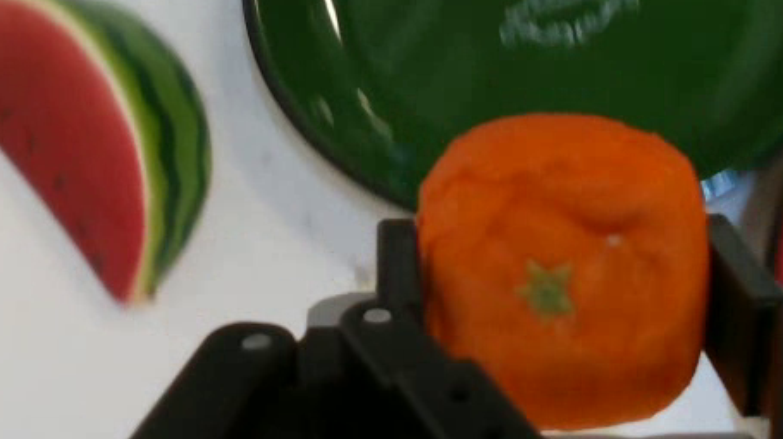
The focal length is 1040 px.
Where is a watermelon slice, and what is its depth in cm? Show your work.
Location: (71, 129)
Opposite edges: (19, 171), (169, 50)
Size in the image = sqrt((169 - 19)**2 + (171 - 50)**2) = 193 px
Actual size ~ 7.5 cm
Depth = focal length * actual size / size in the image = 1040 * 7.5 / 193 = 40.4 cm
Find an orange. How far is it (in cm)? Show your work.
Location: (567, 269)
Opposite edges: (422, 272), (709, 272)
Size in the image = 709 - 422 = 287 px
Actual size ~ 4.4 cm
Depth = focal length * actual size / size in the image = 1040 * 4.4 / 287 = 15.9 cm
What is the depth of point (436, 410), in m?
0.10
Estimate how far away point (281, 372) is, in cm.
12.9
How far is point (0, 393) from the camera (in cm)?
40.1
